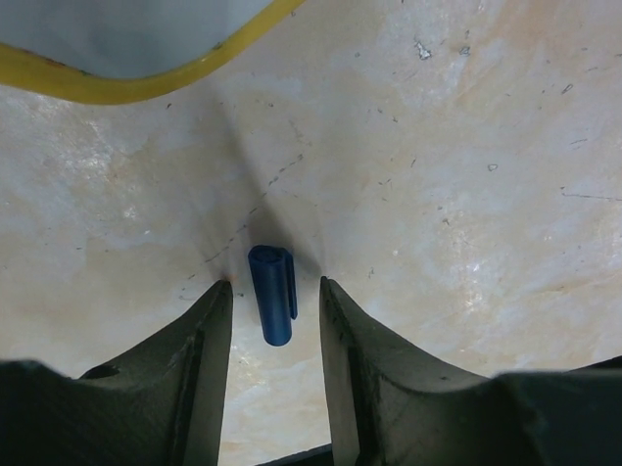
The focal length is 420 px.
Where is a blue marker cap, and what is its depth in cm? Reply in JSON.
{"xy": [272, 304], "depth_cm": 14.5}
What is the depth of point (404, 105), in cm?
11.8
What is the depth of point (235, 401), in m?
0.19
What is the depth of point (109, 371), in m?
0.07
